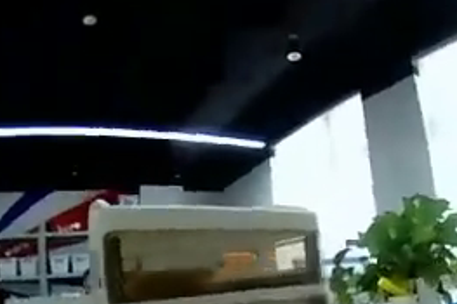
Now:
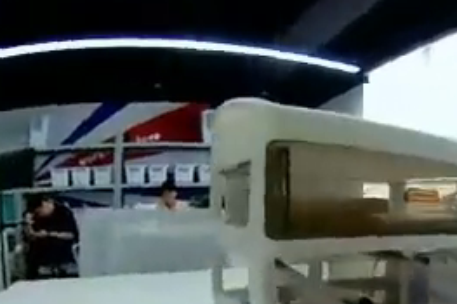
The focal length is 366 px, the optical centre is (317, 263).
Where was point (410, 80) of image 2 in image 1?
[314, 148]
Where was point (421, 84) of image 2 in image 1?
[324, 152]
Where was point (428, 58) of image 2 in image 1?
[328, 125]
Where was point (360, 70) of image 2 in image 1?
[266, 144]
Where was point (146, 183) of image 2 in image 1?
[70, 272]
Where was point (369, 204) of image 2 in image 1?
[193, 271]
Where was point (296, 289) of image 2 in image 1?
out of view
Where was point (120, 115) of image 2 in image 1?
[42, 205]
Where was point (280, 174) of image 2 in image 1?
[115, 256]
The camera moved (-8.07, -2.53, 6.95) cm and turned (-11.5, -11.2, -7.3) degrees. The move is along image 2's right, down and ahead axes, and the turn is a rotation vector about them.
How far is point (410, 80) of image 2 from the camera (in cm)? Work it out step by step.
In image 1: (314, 148)
Lens distortion: too large to triangulate
Depth by eye ~ 338.3 cm
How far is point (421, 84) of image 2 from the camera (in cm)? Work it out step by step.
In image 1: (324, 152)
Lens distortion: too large to triangulate
Depth by eye ~ 326.4 cm
